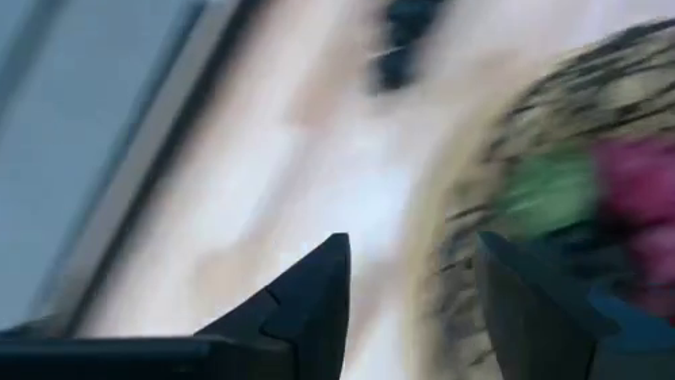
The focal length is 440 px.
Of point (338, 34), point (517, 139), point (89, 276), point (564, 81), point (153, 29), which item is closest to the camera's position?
point (564, 81)

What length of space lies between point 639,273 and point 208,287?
327 mm

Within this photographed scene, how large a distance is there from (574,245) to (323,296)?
22.1 centimetres

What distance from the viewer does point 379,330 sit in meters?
0.35

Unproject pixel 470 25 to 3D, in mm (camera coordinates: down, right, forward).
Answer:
(-134, 108, 344)

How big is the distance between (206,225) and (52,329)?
0.18 m

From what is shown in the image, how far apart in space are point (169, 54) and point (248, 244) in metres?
1.29

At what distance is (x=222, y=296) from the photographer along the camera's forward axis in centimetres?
39.1

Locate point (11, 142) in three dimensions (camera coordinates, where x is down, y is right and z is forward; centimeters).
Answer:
(-17.3, -117.6, 166.1)

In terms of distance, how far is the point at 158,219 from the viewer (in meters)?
0.42

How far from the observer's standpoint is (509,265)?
0.271ft

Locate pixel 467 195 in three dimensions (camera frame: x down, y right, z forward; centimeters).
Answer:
(0.4, 10.1, 33.4)

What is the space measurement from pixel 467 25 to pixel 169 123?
0.28m

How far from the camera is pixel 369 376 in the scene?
34.7 centimetres

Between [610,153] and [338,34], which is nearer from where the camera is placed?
[610,153]

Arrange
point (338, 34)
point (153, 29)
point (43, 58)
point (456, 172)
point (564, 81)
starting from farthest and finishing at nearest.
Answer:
1. point (43, 58)
2. point (153, 29)
3. point (338, 34)
4. point (456, 172)
5. point (564, 81)

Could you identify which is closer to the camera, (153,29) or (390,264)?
(390,264)

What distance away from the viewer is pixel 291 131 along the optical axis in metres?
0.38

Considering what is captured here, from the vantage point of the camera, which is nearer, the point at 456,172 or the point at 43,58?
the point at 456,172

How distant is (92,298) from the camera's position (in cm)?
42.3

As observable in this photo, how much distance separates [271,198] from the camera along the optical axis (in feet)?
1.26

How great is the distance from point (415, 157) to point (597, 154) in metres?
0.14

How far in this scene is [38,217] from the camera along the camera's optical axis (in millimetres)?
1590
